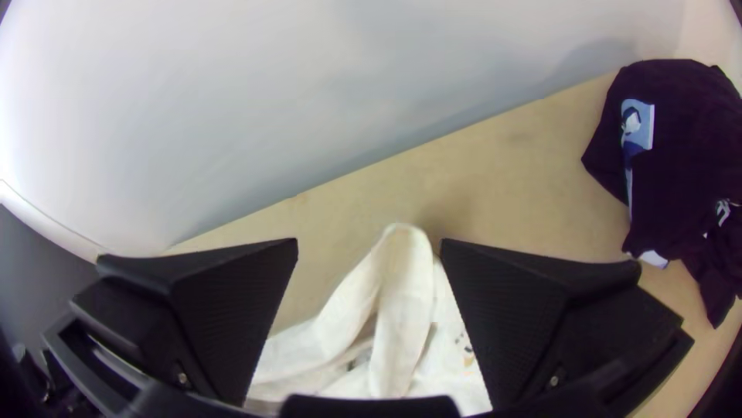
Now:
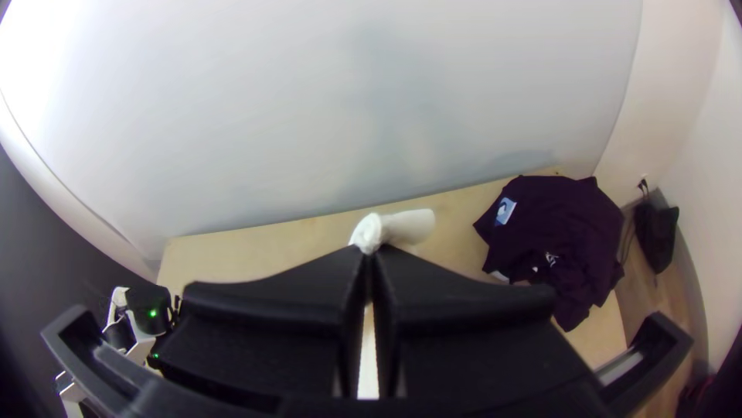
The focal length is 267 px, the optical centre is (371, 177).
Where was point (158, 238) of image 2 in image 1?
[154, 253]
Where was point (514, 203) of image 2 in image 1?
[651, 108]
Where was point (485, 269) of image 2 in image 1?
[627, 248]
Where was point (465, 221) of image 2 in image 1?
[565, 155]
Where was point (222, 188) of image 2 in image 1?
[176, 177]
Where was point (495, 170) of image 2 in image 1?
[571, 73]
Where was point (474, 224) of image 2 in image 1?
[583, 159]
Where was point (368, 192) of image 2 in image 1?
[384, 133]
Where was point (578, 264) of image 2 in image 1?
out of view
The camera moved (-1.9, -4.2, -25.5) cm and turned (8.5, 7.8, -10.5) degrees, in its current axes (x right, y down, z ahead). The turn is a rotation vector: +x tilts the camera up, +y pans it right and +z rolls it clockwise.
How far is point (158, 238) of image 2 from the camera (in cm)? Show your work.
Match in image 1: (154, 253)
Lens distortion: too large to triangulate
Depth ~ 73.5 cm
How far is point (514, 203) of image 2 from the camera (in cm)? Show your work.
Match in image 1: (651, 108)
Lens distortion: too large to triangulate
Depth ~ 41.6 cm
